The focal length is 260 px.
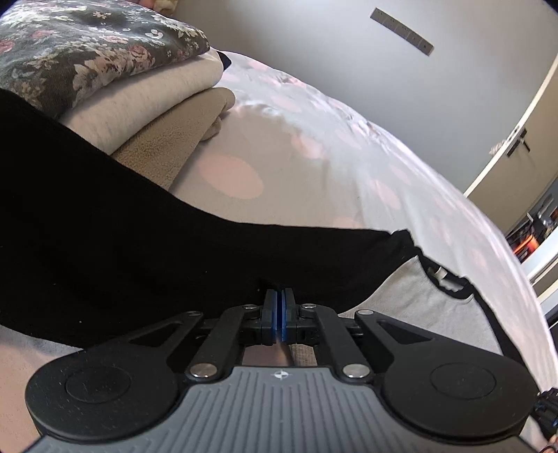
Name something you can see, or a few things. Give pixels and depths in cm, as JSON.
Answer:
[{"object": "bed", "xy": [314, 146], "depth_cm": 40.1}, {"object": "grey panel", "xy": [401, 296], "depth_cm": 24.8}]

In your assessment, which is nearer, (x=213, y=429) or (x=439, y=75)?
(x=213, y=429)

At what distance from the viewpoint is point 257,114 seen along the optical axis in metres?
0.392

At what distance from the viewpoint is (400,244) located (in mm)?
298

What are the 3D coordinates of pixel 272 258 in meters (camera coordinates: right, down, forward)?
(-0.005, 0.020, 0.201)

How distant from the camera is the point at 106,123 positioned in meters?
0.114

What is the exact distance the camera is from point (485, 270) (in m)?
0.445

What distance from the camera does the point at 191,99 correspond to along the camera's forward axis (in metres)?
0.213

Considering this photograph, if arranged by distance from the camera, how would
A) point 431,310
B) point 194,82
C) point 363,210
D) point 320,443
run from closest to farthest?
point 320,443 < point 194,82 < point 431,310 < point 363,210

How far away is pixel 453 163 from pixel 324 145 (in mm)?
1608

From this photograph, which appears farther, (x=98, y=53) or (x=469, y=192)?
(x=469, y=192)

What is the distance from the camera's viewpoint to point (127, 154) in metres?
0.142

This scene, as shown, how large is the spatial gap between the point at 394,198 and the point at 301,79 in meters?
1.342

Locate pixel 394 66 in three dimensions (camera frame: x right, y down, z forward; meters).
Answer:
(0.716, -1.035, 1.248)

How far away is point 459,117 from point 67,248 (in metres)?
1.950

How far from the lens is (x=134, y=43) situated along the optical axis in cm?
12.5

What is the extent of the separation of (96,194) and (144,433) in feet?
0.378

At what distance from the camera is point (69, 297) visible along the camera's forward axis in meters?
0.101
